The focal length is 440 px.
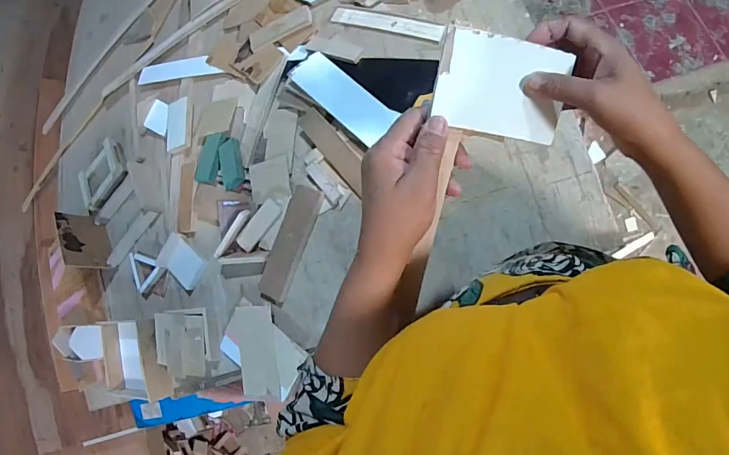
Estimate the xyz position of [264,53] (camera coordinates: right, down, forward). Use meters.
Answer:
(-0.191, -0.310, 0.743)

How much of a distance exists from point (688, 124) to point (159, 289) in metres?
1.503

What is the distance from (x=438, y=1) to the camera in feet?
2.219

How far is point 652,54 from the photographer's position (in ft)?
3.472

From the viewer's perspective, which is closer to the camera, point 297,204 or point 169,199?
point 297,204

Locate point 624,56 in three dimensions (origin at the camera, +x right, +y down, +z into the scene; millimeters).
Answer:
(179, -129, 262)

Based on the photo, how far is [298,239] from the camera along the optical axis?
0.677m

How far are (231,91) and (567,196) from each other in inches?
24.19

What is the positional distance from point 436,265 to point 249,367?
33.5 centimetres

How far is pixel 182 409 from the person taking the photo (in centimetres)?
129.7

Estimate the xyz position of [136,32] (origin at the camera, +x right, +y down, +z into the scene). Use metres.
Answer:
(-0.589, -0.476, 0.919)

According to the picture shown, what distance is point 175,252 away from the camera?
0.751m

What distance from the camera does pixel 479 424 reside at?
0.209m

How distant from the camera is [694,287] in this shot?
21.9 cm

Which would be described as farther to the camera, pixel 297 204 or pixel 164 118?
pixel 164 118

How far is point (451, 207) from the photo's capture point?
629 millimetres

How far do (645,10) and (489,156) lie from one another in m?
1.027

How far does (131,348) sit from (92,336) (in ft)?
0.320

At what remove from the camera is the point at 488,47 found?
29.4 centimetres

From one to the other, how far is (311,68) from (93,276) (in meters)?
0.653
